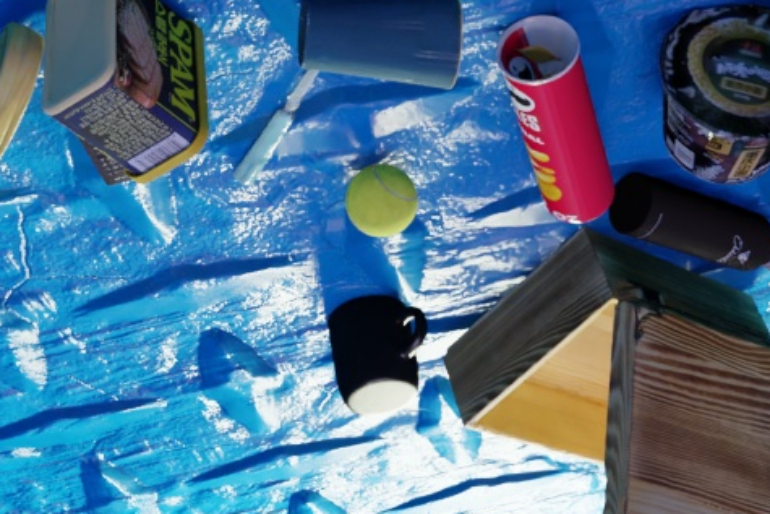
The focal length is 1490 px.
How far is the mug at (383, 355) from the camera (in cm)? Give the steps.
Edges: (377, 294), (377, 414)
Real size across the line of sight ~ 12.1 cm
Apparent size = 414 - 294 = 120 px
Depth = focal length * real size / apparent size = 1490 * 12.1 / 120 = 150.2 cm
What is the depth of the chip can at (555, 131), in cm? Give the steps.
Edges: (530, 15), (581, 223)
Real size across the line of sight ~ 18.6 cm
Apparent size = sqrt((581 - 530)**2 + (223 - 15)**2) = 214 px
Depth = focal length * real size / apparent size = 1490 * 18.6 / 214 = 129.5 cm
